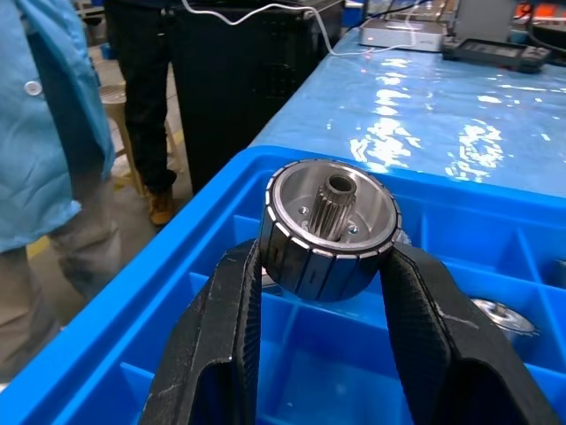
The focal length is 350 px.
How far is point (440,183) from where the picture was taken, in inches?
8.1
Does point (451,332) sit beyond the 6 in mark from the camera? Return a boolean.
False
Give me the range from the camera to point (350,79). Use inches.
24.6
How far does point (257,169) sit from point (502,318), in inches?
6.2
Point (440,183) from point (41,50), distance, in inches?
21.3
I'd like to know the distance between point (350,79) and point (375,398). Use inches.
22.8
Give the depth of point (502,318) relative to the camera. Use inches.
6.3
